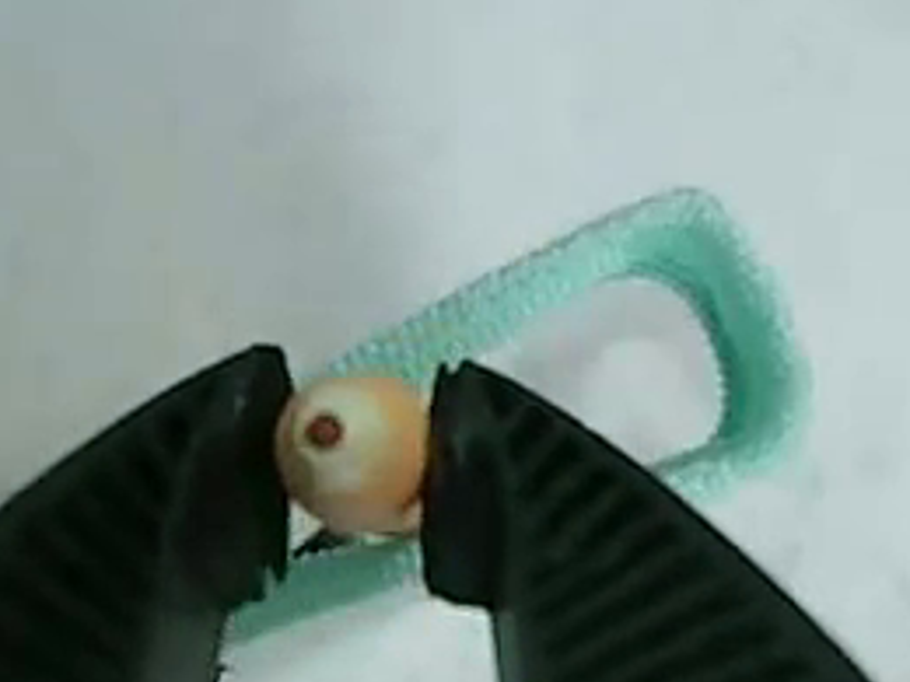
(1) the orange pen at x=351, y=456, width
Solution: 1.2 centimeters
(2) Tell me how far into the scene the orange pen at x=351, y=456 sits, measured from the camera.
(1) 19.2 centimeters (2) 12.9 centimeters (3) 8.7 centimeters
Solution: 2
